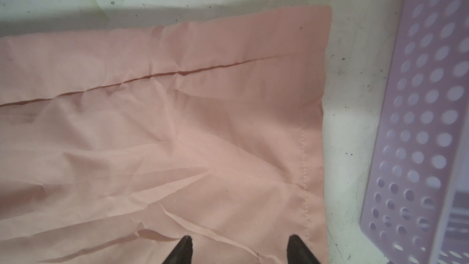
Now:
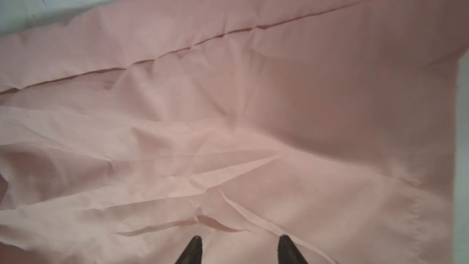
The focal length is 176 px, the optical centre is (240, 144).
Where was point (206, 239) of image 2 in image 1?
[147, 251]
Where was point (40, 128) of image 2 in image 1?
out of view
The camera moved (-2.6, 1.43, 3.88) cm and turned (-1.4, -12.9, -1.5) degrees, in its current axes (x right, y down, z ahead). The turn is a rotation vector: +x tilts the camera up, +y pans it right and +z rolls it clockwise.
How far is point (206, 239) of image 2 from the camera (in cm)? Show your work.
Match in image 1: (147, 251)
Lens distortion: small, but non-square pixels can throw off triangulation
Estimated depth ≈ 18.7 cm
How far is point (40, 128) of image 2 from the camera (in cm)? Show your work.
Match in image 1: out of view, so can't triangulate
Estimated depth ≈ 19.9 cm
